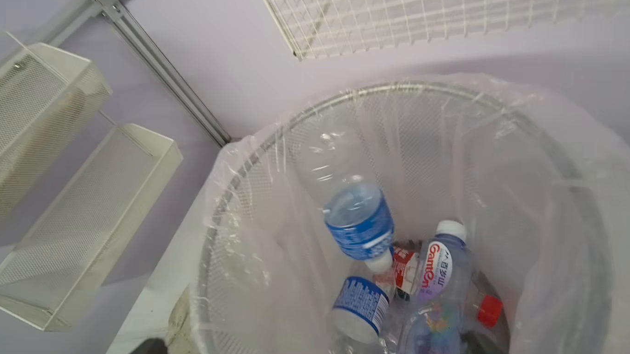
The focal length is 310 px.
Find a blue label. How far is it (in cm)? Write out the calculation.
Pixel: (363, 300)
Endpoints: (342, 288), (385, 314)
Apparent span = √((385 − 342)² + (314 − 288)²) = 50 px
Physical span ≈ 5.1 cm
Distance = focal length × physical span ÷ apparent span = 310 × 5.1 ÷ 50 = 31.6 cm
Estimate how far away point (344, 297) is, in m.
0.34
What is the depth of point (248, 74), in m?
0.62
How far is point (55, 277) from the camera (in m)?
0.54
